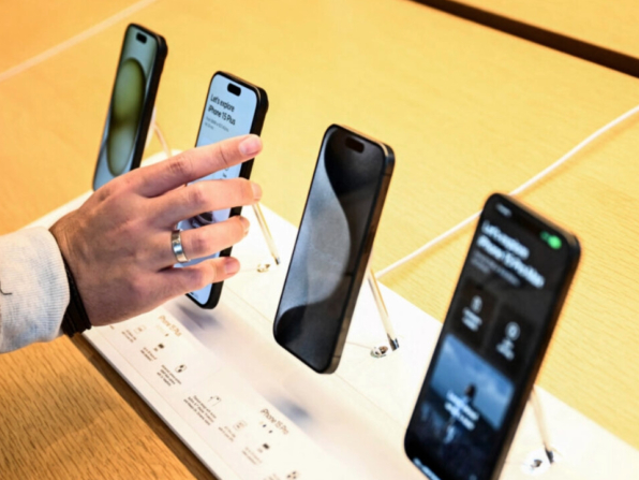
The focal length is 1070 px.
Q1. Next: overall length of the black smartphone at (332,247). (in millimetres) Leave out the unit.
A1. 144

